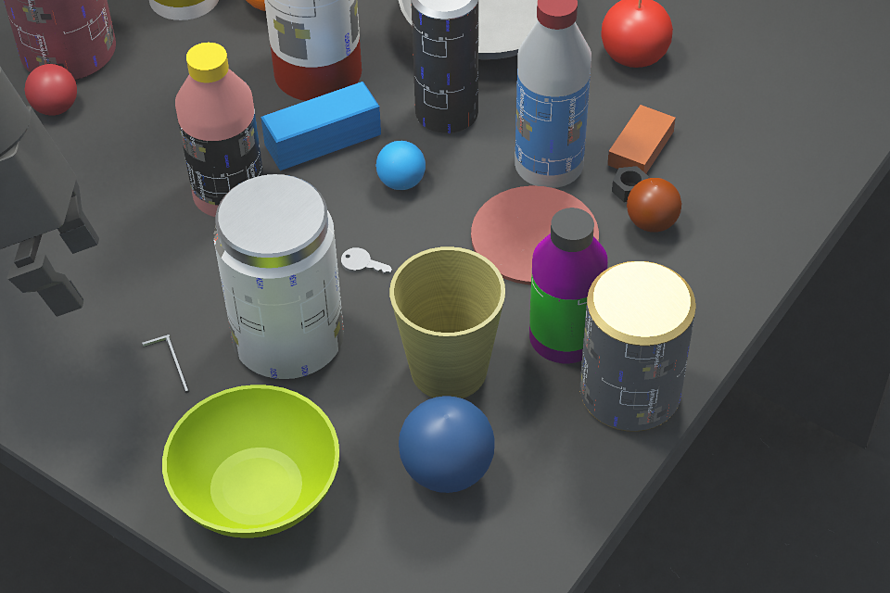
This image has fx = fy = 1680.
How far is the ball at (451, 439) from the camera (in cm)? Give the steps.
Physical size ≈ 6.5 cm
Edges: (413, 478), (480, 411)
Size in pixels = √((480 - 413)² + (478 - 411)²) = 95 px
Distance from the camera = focal length · physical size / size in pixels = 1680 · 6.5 / 95 = 114.9 cm
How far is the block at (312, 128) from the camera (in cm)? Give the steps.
Physical size ≈ 9.9 cm
Edges: (265, 145), (378, 105)
Size in pixels = √((378 - 265)² + (145 - 105)²) = 120 px
Distance from the camera = focal length · physical size / size in pixels = 1680 · 9.9 / 120 = 138.6 cm
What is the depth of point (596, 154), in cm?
138.4
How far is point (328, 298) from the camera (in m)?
1.196
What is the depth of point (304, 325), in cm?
119.4
